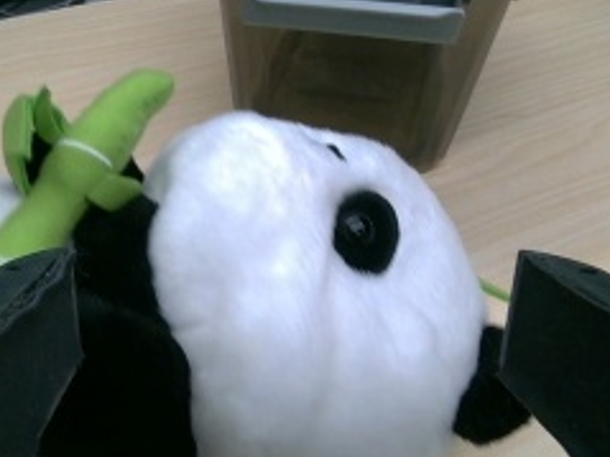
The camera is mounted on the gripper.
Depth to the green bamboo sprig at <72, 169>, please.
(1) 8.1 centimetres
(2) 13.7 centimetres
2
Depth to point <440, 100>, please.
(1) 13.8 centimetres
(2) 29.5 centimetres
2
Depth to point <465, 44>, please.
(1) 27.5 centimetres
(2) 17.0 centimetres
1
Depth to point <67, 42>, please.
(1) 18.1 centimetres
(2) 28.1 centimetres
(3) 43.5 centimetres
3
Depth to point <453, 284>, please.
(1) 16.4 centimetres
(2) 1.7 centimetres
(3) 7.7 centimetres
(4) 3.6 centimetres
1
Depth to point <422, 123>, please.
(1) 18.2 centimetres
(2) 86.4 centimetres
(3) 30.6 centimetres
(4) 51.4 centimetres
3
